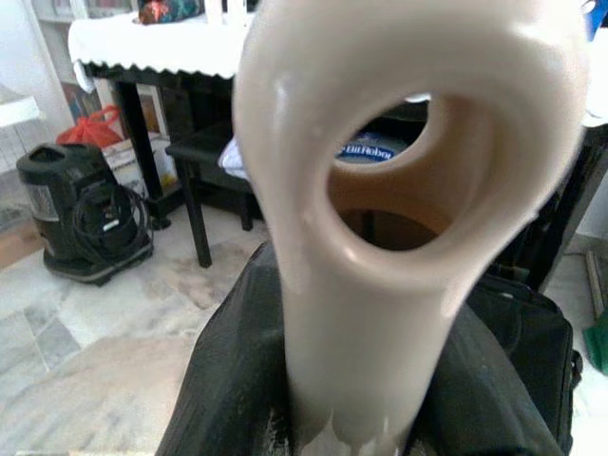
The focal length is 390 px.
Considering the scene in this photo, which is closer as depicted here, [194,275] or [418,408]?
[418,408]

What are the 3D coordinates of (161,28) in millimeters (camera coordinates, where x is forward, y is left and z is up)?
(950, 368, 495)

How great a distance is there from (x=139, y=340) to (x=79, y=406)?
198 millimetres

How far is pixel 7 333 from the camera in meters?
1.053

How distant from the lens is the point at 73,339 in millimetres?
1033

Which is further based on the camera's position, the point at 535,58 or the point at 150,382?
the point at 150,382

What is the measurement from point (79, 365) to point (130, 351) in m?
0.123

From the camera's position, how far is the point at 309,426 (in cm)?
6.1

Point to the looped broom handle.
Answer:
(380, 190)

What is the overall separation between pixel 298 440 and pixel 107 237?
48.93 inches

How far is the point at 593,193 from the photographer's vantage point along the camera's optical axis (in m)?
0.801

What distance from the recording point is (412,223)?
0.226 feet

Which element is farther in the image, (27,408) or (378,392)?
(27,408)

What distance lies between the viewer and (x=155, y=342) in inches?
40.43

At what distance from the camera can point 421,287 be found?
5.7 cm

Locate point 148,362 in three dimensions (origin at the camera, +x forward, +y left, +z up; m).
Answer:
(0.975, 0.409, -0.347)

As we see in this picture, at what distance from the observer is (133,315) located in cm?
110.4

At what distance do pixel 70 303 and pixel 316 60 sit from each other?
1.336 metres
